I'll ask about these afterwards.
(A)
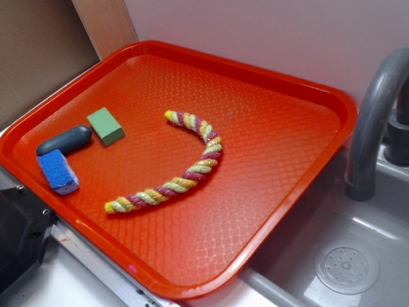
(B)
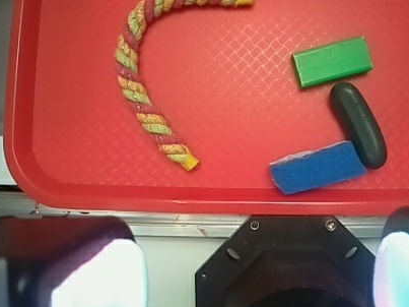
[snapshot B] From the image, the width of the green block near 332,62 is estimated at 2.9 centimeters.
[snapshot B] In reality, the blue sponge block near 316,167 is 2.9 centimeters wide.
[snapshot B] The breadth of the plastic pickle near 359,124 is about 2.4 centimeters.
